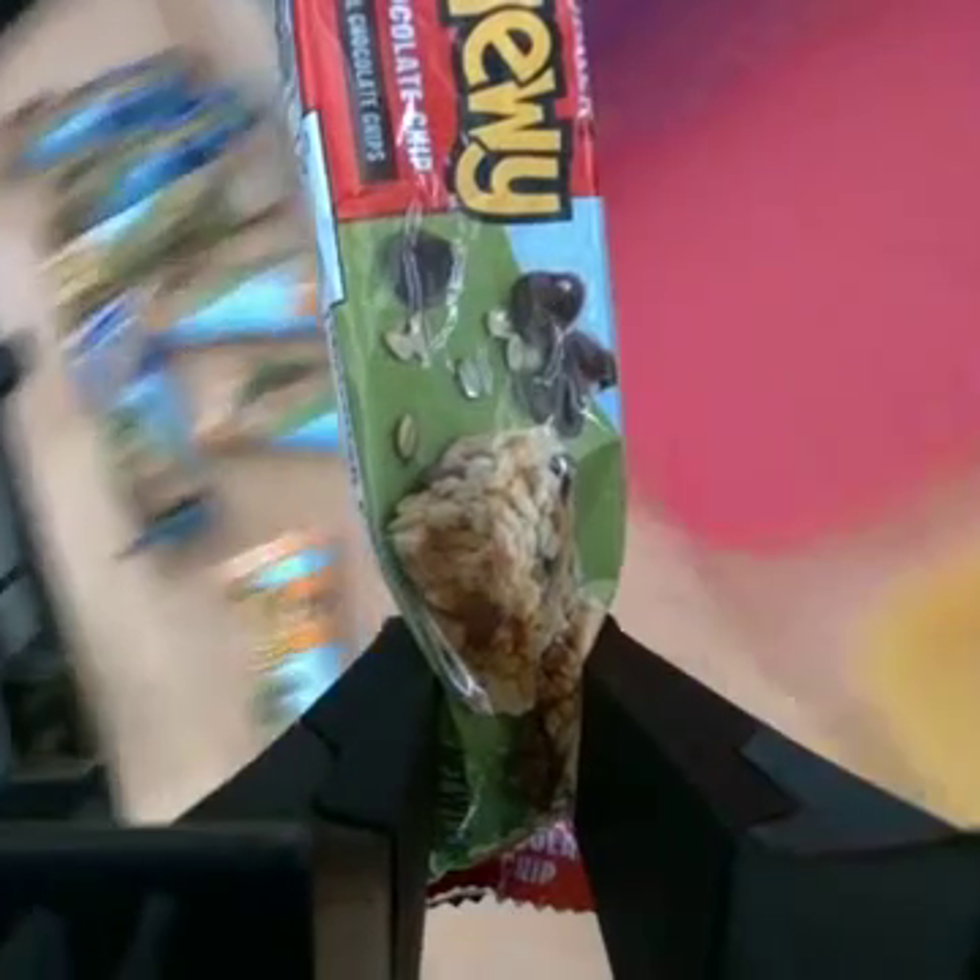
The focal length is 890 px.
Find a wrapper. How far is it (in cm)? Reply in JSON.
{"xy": [436, 83], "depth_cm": 8.3}
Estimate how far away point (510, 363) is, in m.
0.09
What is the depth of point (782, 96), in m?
0.31
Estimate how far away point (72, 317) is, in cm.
43.1
